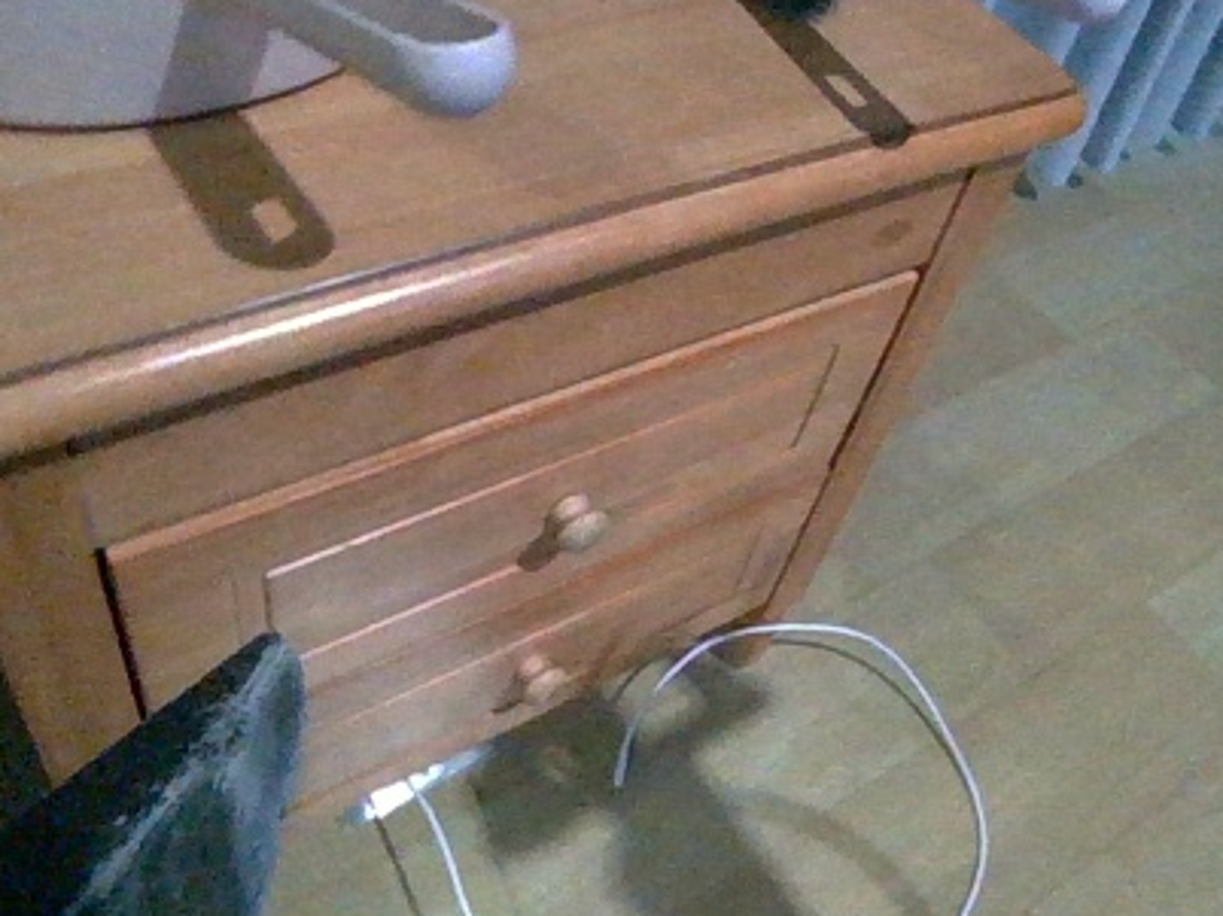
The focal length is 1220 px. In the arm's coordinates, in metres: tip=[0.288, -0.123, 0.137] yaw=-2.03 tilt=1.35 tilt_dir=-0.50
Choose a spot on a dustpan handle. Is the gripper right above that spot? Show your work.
Dustpan handle: at (436, 50)
Going straight down, the gripper lands: below the image
Offset right in the image ≈ -0.054 m
Offset up in the image ≈ 0.197 m
Image right, in the arm's axes = (cos(yaw), sin(yaw)) = (cos(-2.03), sin(-2.03)) = (-0.443, -0.896)
Image up, in the arm's axes = (-sin(yaw), cos(yaw)) = (0.896, -0.443)
Move = offset right × image right + offset up × image up = -0.054 × (-0.443, -0.896) + 0.197 × (0.896, -0.443) = (0.200, -0.039) m
Goal = tip + move = (0.288, -0.123) + (0.200, -0.039) = (0.488, -0.162) m
Distance to move = √(0.200² + (-0.039)²) = 0.204 m
Lined up (within 0.02 m)? 0.204 ≥ 0.02, so no
